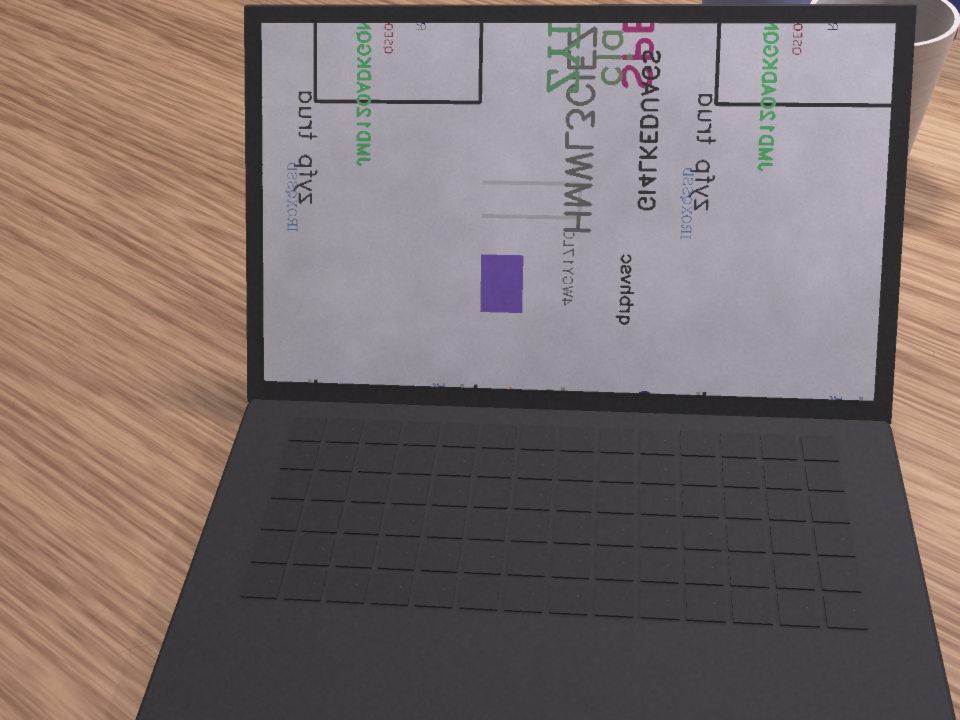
### Could you figure out which of point 664,390 and point 950,57 is farther away?
point 950,57

### I need the actual distance from the laptop seen at 566,373 to point 894,681, not the on-screen one. Give it in mm. Just the number.
209

### From the camera's point of view, is the laptop seen at 566,373 or point 894,681 farther away?
laptop seen at 566,373

### Depth to point 488,86, please. Give it in mm. Just the number.
581

### Would you say point 575,364 sits under 300 millimeters away from the camera?
No.

### How far away does point 464,517 sit from the point where this was shot, in mm? Just the number.
546

### What's the as-the-crow-flies distance from point 812,341 to point 950,57, in mm? Just the number.
404

